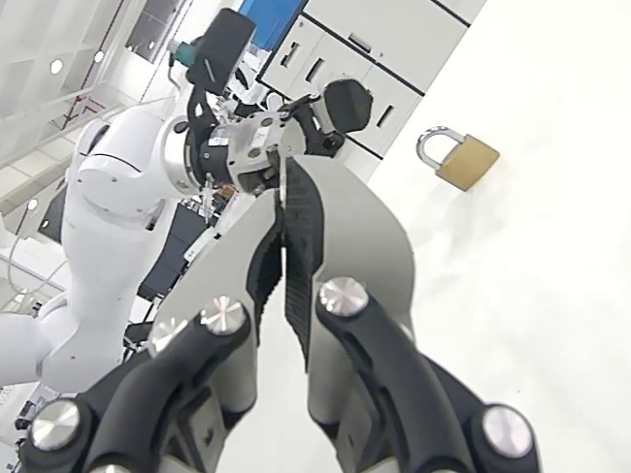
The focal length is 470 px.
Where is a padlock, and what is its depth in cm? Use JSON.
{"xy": [471, 159], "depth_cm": 38.7}
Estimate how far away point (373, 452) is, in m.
0.075
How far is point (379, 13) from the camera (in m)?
1.813
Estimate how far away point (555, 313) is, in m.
0.249
